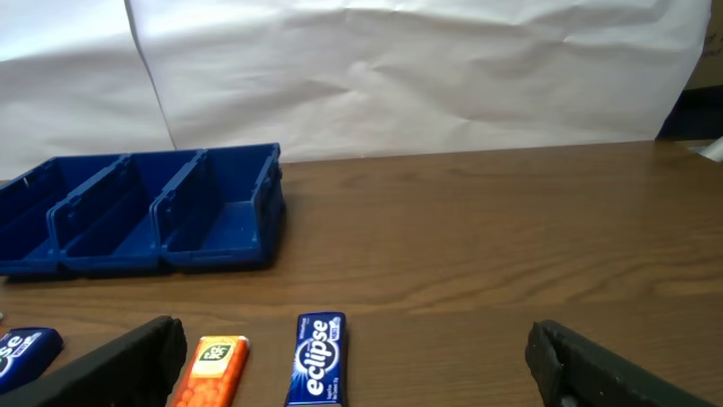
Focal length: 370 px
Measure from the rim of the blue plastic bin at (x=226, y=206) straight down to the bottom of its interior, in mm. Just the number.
75
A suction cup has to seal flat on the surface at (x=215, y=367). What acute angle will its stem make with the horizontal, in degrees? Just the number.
87
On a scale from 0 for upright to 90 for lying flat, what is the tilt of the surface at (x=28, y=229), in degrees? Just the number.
2
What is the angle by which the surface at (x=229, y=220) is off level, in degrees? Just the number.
0
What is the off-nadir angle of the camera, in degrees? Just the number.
60
